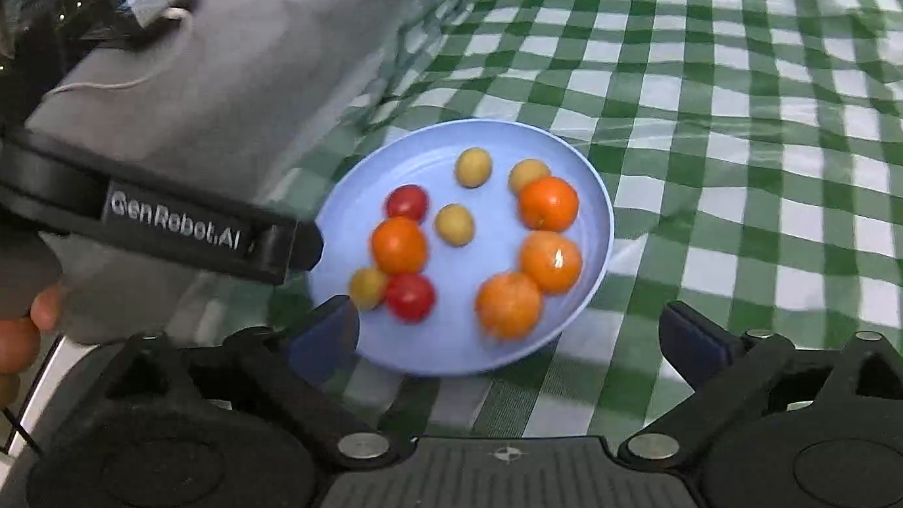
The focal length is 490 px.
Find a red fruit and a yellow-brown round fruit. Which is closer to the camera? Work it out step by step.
Red fruit: at (409, 294), depth ≈ 27.8 cm
Yellow-brown round fruit: at (453, 223), depth ≈ 31.6 cm
Comparison: 27.8 < 31.6
Answer: red fruit
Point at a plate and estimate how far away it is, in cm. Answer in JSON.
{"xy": [446, 345], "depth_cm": 27.3}
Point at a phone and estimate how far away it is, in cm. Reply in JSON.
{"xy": [139, 24], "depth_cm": 28.8}
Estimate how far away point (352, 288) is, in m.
0.293
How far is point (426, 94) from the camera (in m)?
0.408
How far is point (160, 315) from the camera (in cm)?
27.7
